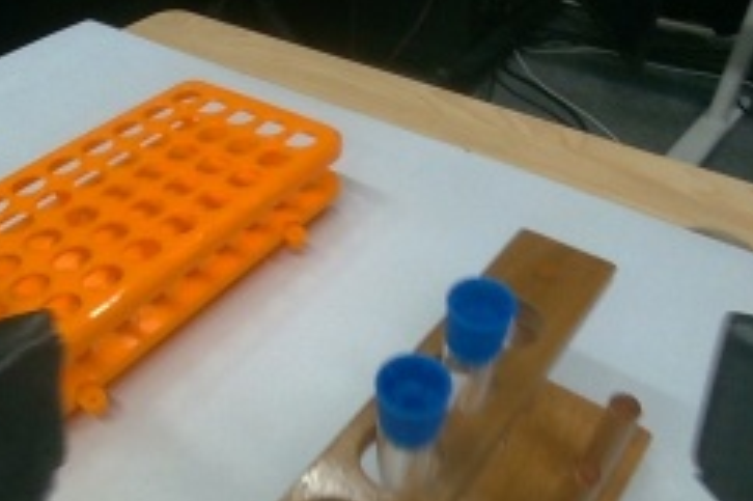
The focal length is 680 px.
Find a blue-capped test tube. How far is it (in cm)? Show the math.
Location: (415, 384)
Opposite edges: (378, 421), (443, 421)
Apparent size = 443 − 378 = 65 px
Real size ≈ 1.3 cm
Distance = focal length × real size ÷ apparent size = 680 × 1.3 ÷ 65 = 13.6 cm
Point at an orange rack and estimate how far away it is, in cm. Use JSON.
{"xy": [126, 228], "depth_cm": 31.9}
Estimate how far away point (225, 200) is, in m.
0.334
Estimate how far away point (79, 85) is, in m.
0.531
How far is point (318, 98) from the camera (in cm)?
53.1
